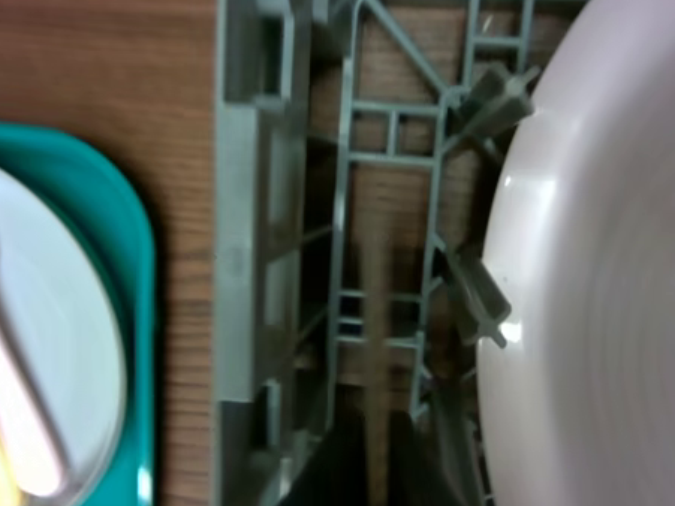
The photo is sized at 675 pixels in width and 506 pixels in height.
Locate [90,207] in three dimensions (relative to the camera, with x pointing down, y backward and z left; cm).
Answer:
(-2.0, -21.9, 10.7)

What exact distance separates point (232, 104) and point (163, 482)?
207 mm

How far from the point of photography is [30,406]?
23.5 centimetres

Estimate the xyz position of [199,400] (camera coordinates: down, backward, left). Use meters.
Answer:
(0.068, -0.229, 0.063)

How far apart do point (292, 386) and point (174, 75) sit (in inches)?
5.54

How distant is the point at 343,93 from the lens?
18.8 cm

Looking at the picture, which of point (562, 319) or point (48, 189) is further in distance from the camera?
point (48, 189)

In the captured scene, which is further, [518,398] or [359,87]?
[359,87]

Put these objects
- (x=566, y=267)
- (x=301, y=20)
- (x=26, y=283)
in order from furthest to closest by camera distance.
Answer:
(x=26, y=283)
(x=566, y=267)
(x=301, y=20)

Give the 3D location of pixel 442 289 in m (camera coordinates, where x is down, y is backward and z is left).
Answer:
(0.015, -0.198, -0.044)

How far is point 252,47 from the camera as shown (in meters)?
0.104

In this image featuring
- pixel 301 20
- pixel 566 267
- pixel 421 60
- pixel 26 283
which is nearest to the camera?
pixel 301 20

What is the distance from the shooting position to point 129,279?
22.1 cm

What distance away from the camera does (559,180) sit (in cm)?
14.5

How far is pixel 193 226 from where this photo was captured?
8.53 inches

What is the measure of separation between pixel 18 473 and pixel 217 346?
7.69 inches

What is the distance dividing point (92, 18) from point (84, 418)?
17.7 cm

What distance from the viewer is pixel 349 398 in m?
0.216

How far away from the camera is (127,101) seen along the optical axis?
21.3 centimetres

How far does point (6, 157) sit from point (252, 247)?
172 millimetres

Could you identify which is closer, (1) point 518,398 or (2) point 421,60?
(1) point 518,398

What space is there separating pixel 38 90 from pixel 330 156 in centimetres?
13.2

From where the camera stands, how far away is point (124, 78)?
21.2 centimetres
